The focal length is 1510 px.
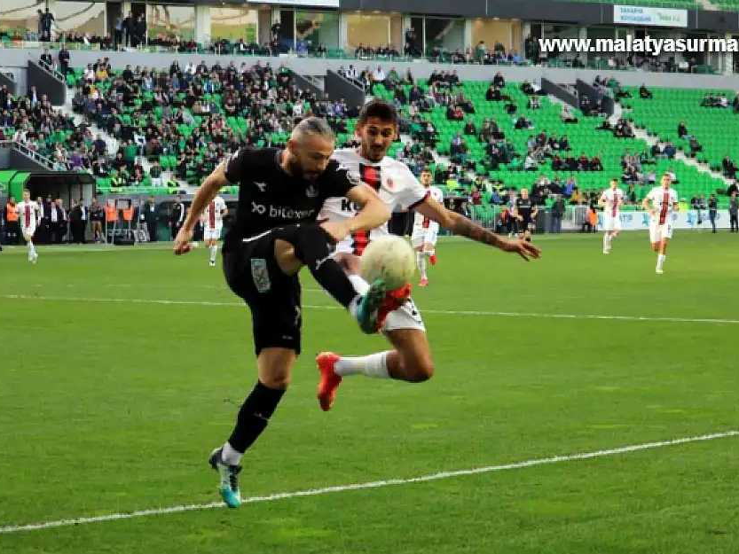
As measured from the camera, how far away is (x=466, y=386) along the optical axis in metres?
14.0

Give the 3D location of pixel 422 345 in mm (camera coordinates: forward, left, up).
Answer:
(9313, -328, -421)

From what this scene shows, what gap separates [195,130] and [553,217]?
1574cm

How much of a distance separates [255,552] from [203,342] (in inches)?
452

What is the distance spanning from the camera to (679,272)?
111ft

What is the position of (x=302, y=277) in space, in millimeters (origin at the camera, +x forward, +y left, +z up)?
(33258, 1468, 0)

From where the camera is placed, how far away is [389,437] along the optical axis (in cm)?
1082

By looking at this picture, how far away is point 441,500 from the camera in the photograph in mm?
8416

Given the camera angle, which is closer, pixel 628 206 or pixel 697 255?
pixel 697 255

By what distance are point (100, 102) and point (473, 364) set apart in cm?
4611

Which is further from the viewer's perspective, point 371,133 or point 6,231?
point 6,231

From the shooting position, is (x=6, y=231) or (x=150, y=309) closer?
(x=150, y=309)

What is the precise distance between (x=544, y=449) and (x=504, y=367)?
17.6ft

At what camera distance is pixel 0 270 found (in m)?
36.5

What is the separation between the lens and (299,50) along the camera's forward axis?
72759 millimetres

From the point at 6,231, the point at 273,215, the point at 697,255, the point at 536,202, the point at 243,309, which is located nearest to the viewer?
the point at 273,215

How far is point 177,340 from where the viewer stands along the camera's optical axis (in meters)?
18.8

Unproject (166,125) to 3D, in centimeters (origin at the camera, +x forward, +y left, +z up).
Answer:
(6013, 812, 606)

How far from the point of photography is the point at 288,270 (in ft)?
27.2

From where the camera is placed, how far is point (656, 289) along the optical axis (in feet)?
91.9

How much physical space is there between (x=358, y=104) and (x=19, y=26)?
51.9 ft

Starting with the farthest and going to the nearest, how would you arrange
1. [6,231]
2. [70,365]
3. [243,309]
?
[6,231] → [243,309] → [70,365]

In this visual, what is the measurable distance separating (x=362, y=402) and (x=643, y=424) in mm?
2554
